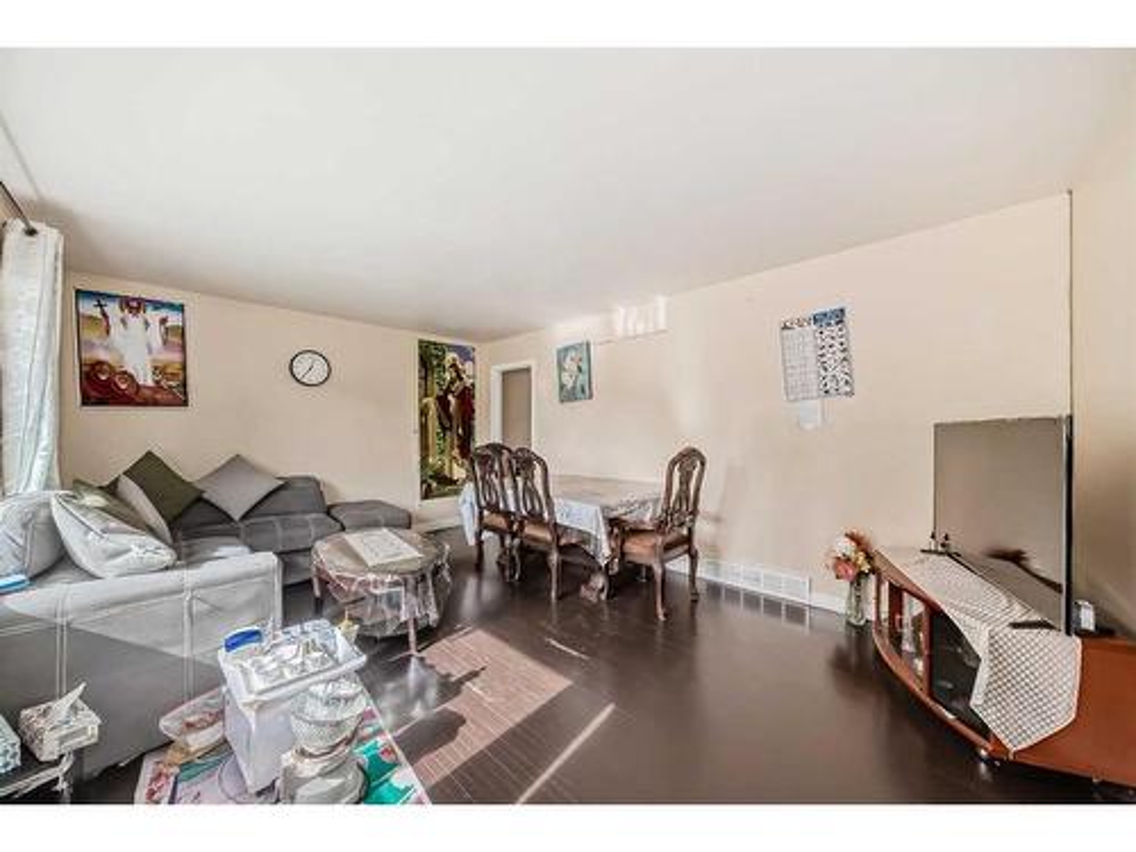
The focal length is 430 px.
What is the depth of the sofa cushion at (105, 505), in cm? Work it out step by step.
Edge pixels: (70, 491), (146, 525)
True span ~ 39.3 cm
Span in the image = sqrt((146 - 70)**2 + (525 - 491)**2) = 83 px
Distance from the camera = focal length * true span / span in the image = 430 * 39.3 / 83 = 203.6 cm
